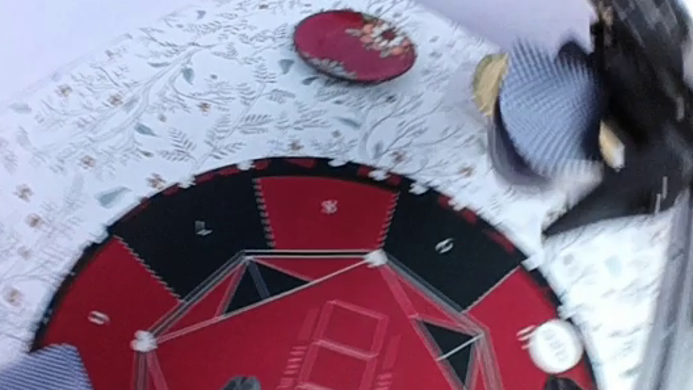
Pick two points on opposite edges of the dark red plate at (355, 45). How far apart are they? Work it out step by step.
Physical span: about 15.8 cm
Opposite edges: (294, 30), (414, 64)
Span in pixels = sqrt((414 - 294)^2 + (64 - 30)^2) = 125 px
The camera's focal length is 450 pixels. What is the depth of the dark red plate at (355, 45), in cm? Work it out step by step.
Depth = focal length * physical span / span in pixels = 450 * 15.8 / 125 = 56.9 cm
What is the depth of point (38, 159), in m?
0.349
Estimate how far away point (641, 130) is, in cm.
20.3
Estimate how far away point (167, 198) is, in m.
0.363
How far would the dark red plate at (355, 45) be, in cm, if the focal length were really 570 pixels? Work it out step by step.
Depth = focal length * physical span / span in pixels = 570 * 15.8 / 125 = 72.0 cm
